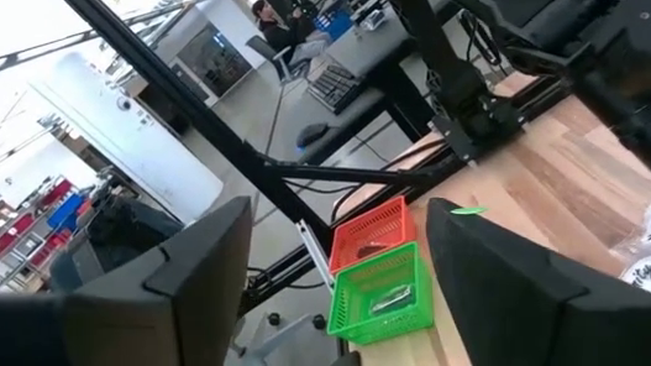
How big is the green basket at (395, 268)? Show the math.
Real span ≈ 15.4 cm
Edge pixels: (331, 309), (430, 281)
Span in pixels = sqrt((430 - 331)^2 + (309 - 281)^2) = 103 px
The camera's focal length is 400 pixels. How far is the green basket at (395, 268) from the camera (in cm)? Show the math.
Distance from the camera = focal length * real span / span in pixels = 400 * 15.4 / 103 = 59.8 cm
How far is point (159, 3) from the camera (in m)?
4.754
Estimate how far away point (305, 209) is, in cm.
77.6
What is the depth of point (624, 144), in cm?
33.9
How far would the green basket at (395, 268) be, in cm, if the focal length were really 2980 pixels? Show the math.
Distance from the camera = focal length * real span / span in pixels = 2980 * 15.4 / 103 = 445.6 cm
